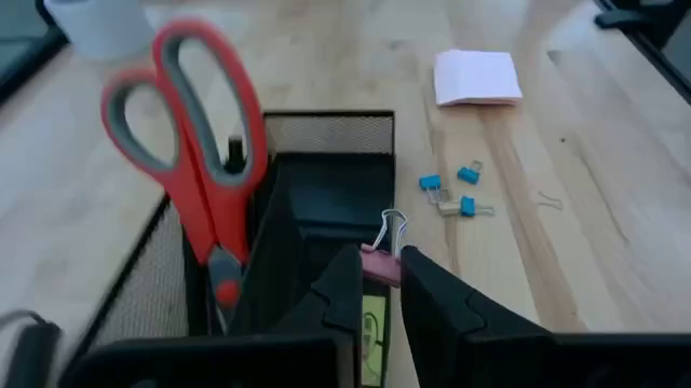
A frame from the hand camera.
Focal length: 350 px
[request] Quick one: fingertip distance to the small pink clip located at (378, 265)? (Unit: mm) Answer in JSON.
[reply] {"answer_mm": 8}
